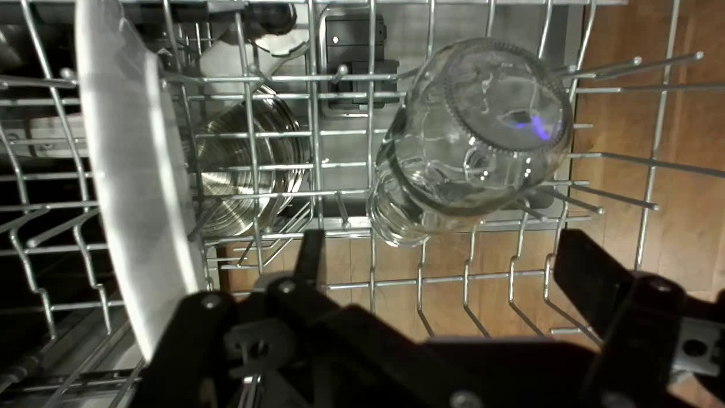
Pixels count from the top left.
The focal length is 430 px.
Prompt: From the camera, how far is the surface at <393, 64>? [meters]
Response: about 0.328 meters

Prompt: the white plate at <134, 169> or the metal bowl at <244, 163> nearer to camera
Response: the white plate

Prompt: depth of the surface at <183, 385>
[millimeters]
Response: about 81 millimeters

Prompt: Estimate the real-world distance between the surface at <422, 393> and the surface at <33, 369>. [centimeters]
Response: about 34.6 centimeters

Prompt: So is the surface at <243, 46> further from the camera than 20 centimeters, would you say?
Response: yes

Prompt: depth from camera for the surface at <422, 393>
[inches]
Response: about 2.8 inches

